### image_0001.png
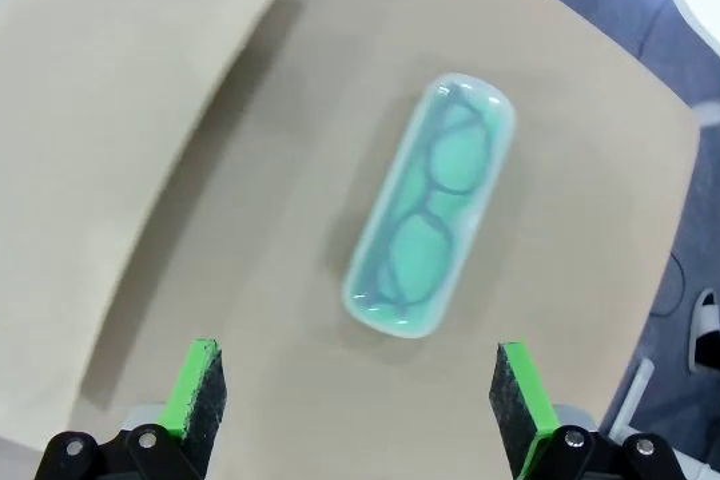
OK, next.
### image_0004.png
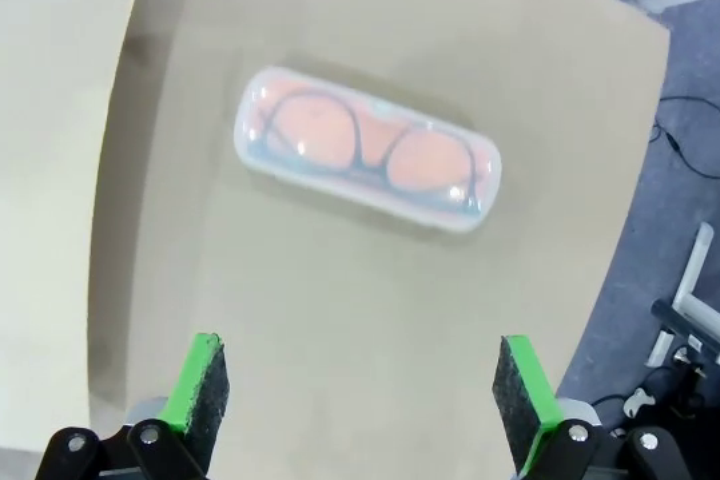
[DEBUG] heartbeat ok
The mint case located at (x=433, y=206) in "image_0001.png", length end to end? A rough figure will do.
17 cm
